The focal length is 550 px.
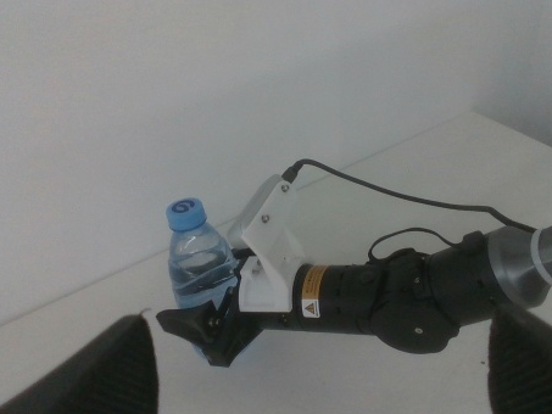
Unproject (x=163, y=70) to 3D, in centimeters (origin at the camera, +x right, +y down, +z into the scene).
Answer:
(-11.3, -13.9, 56.9)

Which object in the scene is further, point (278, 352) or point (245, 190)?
point (245, 190)

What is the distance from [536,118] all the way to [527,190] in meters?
0.351

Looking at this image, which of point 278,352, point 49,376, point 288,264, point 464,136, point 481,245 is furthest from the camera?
point 464,136

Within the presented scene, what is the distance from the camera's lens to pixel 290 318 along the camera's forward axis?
441mm

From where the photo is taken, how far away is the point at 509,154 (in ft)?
2.490

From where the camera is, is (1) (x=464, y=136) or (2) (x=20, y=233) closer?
(2) (x=20, y=233)

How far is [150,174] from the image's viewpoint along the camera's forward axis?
24.71 inches

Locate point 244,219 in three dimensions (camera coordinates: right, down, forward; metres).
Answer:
(-0.025, 0.010, 0.430)

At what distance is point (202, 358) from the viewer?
0.556m

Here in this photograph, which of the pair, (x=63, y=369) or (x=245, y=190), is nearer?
(x=63, y=369)

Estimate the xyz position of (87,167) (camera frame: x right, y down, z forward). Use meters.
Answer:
(-0.193, -0.041, 0.583)

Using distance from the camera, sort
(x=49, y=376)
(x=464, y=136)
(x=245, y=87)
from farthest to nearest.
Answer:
(x=464, y=136), (x=245, y=87), (x=49, y=376)

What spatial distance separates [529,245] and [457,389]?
214 millimetres

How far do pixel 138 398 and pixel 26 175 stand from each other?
0.502m

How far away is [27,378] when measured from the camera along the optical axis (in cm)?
56.9

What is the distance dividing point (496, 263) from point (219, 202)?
1.386 feet

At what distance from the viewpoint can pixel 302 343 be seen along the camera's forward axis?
553 millimetres

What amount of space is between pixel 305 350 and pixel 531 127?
2.272 ft

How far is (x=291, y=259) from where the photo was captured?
0.444 m

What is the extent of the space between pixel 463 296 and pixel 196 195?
39.7cm

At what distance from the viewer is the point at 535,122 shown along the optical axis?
38.78 inches

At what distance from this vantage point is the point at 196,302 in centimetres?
46.9
